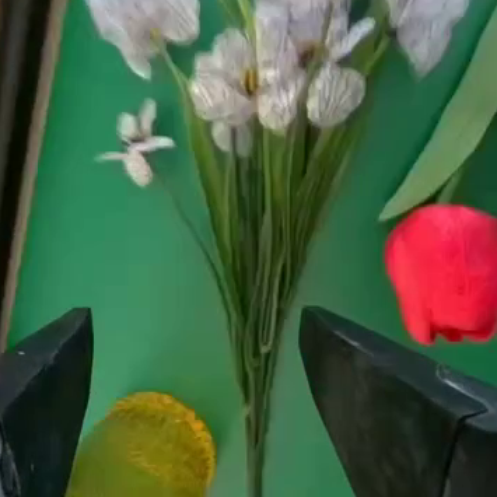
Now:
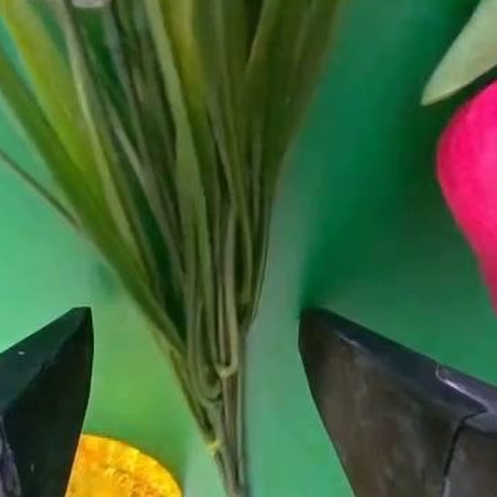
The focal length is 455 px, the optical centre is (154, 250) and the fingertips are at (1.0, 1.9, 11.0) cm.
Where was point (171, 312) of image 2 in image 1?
[242, 311]
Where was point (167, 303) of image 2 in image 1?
[241, 305]
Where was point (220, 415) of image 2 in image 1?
[255, 383]
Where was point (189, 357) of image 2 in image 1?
[245, 337]
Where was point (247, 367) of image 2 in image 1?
[278, 348]
